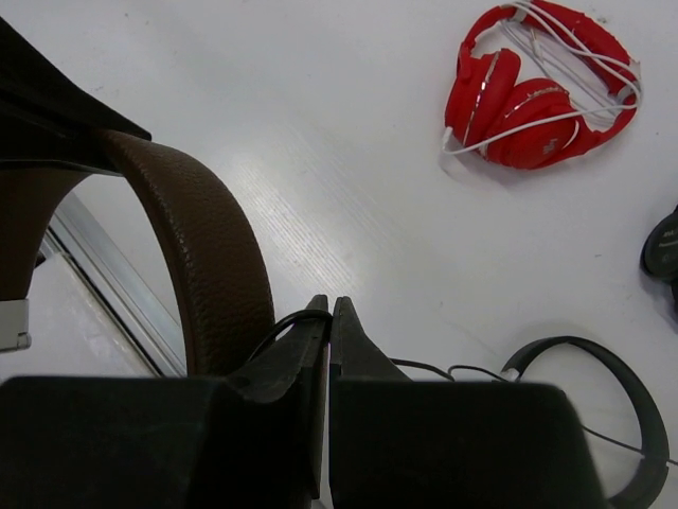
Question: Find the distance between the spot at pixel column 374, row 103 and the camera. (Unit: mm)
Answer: 432 millimeters

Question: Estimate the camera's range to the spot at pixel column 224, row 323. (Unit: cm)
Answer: 12.1 centimeters

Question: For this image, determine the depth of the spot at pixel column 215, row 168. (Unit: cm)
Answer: 41.7 centimeters

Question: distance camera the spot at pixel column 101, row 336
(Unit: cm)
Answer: 37.5 centimeters

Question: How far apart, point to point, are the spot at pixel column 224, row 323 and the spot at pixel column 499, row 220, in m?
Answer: 0.343 meters

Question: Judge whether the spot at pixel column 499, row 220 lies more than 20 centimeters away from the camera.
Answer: yes

